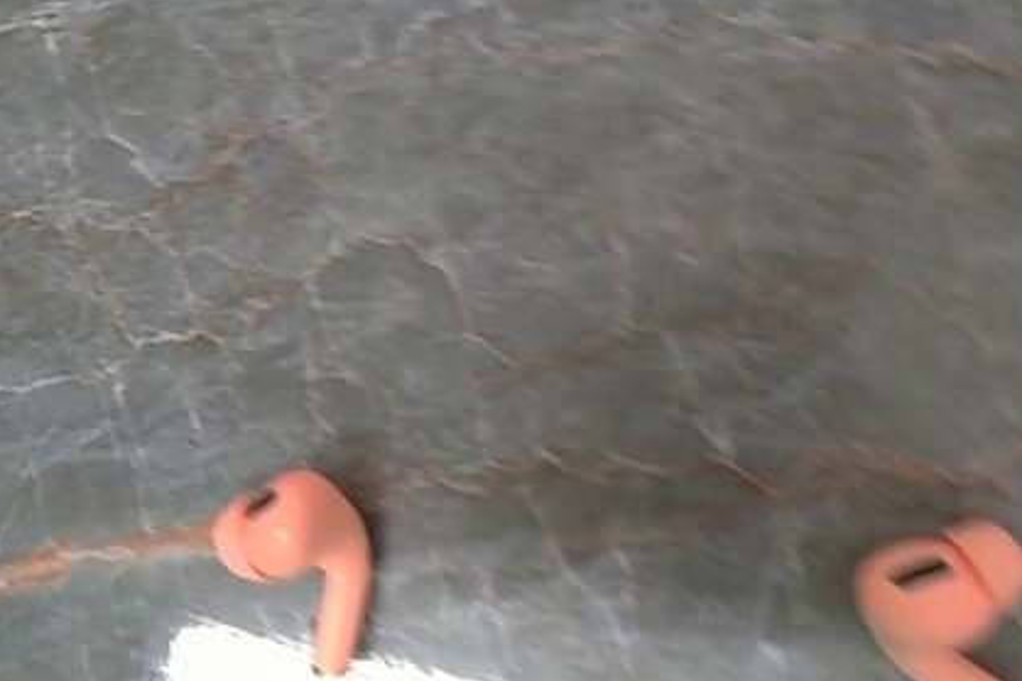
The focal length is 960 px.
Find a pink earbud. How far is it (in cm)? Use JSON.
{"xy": [292, 527], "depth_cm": 13.6}
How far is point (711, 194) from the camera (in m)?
0.132
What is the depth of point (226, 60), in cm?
14.3
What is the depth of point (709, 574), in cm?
13.8
